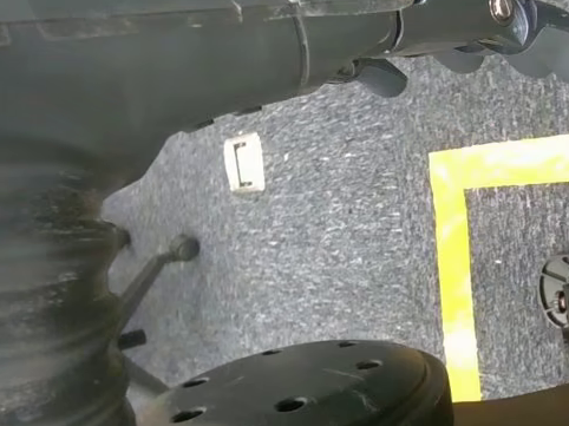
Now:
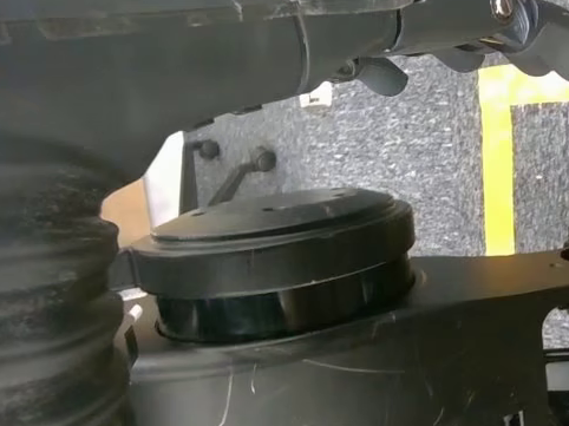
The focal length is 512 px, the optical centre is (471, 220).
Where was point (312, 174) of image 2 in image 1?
[242, 262]
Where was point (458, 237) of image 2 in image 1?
[412, 327]
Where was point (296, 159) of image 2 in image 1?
[224, 247]
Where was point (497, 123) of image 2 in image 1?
[451, 207]
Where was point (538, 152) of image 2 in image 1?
[496, 237]
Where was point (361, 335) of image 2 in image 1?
out of view
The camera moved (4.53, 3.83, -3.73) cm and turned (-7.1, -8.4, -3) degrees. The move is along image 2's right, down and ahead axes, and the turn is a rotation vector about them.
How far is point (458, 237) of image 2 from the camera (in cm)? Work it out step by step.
Match in image 1: (412, 327)
Lens distortion: small
With the camera's turn undone = (412, 327) rotated by (7.1, 8.4, 3) degrees = (484, 260)
Disparity in x = 484 - 458 = 26 px
Pixels from centre = 484 - 471 = 13 px
Depth = (focal length * move right - pixels from centre * move ahead) / disparity = (512 * 4.53 - 13 * (-3.73)) / 26 = (2319.36 - (-48.49)) / 26 = 2367.85 / 26 = 91.1 cm
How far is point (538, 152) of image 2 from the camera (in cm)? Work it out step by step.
Match in image 1: (496, 237)
Lens distortion: small
With the camera's turn undone = (496, 237) rotated by (7.1, 8.4, 3) degrees = (573, 176)
Disparity in x = 573 - 538 = 35 px
Pixels from centre = 573 - 471 = 102 px
Depth = (focal length * move right - pixels from centre * move ahead) / disparity = (512 * 4.53 - 102 * (-3.73)) / 35 = (2319.36 - (-380.46)) / 35 = 2699.82 / 35 = 77.1 cm
